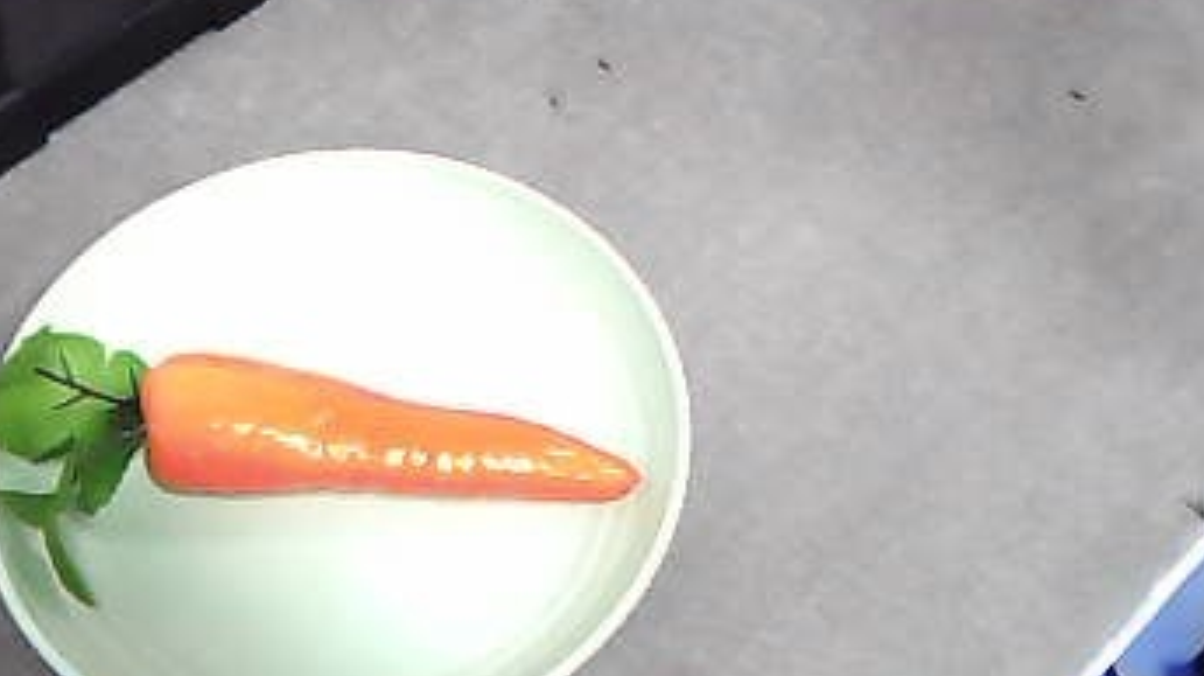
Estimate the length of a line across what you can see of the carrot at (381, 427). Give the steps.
Actual size ~ 11.7 cm
Edge pixels: (144, 422), (560, 431)
Apparent size = sqrt((560 - 144)**2 + (431 - 422)**2) = 416 px
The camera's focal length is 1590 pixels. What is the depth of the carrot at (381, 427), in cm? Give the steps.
Depth = focal length * actual size / apparent size = 1590 * 11.7 / 416 = 44.7 cm
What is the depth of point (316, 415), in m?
0.45
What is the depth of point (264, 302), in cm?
49.3
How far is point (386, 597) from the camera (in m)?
0.45
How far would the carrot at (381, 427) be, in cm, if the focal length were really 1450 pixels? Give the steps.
Depth = focal length * actual size / apparent size = 1450 * 11.7 / 416 = 40.8 cm
